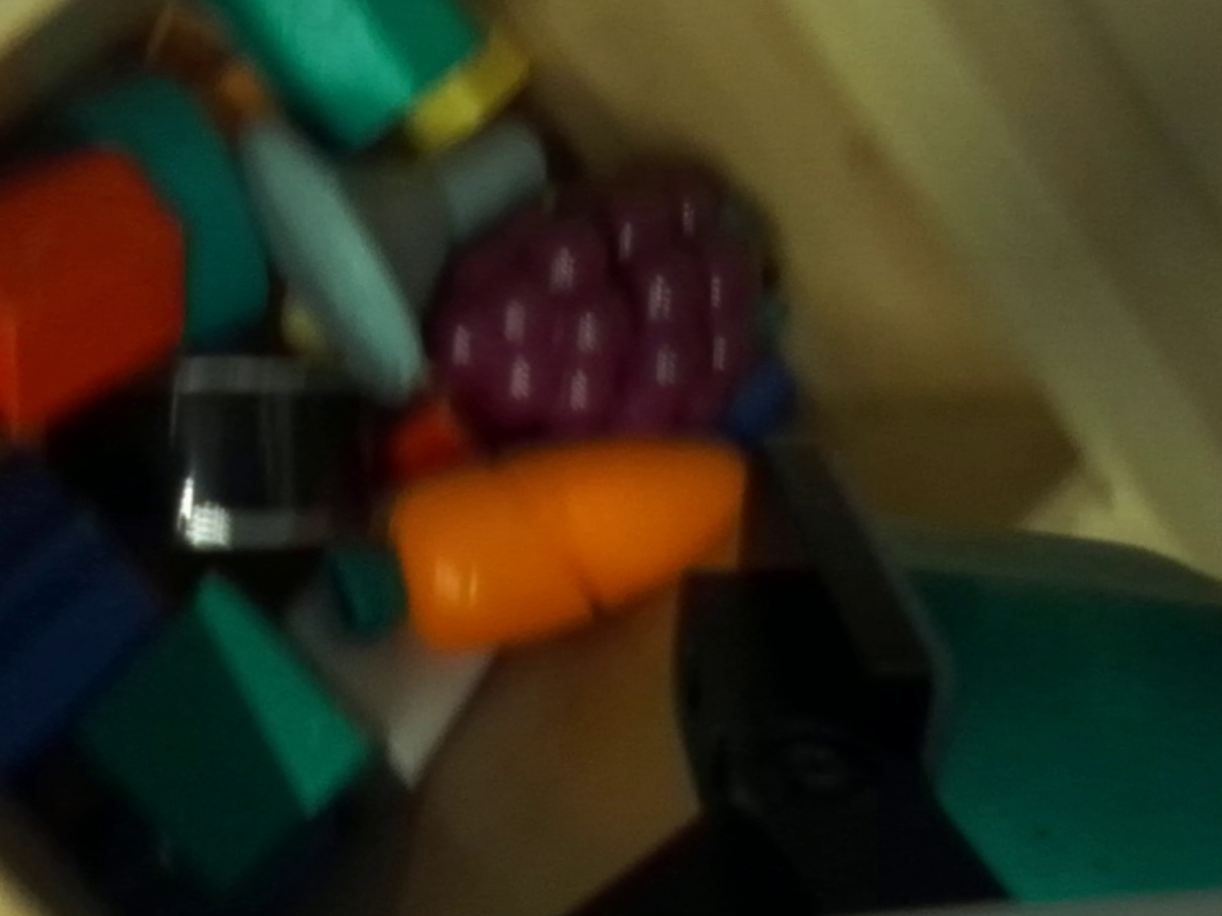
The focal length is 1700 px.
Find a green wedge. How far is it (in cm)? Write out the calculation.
Position in the image: (223, 736)
Endpoints: (139, 653), (303, 827)
Apparent size = √((303 - 139)² + (827 - 653)²) = 239 px
Actual size ≈ 4.2 cm
Distance from the camera = focal length · actual size / apparent size = 1700 · 4.2 / 239 = 29.9 cm
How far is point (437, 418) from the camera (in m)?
0.339
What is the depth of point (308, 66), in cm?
30.4
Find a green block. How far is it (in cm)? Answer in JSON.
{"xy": [1100, 725], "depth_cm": 15.2}
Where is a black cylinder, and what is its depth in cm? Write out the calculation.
Position in the image: (265, 454)
Endpoints: (171, 455), (379, 455)
Apparent size = 379 - 171 = 208 px
Actual size ≈ 4.1 cm
Distance from the camera = focal length · actual size / apparent size = 1700 · 4.1 / 208 = 33.5 cm
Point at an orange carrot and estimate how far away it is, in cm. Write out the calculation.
Position in the image: (577, 536)
Endpoints: (552, 446), (592, 619)
Apparent size = √((592 - 552)² + (619 - 446)²) = 178 px
Actual size ≈ 3.4 cm
Distance from the camera = focal length · actual size / apparent size = 1700 · 3.4 / 178 = 32.5 cm
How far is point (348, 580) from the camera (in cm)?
31.7
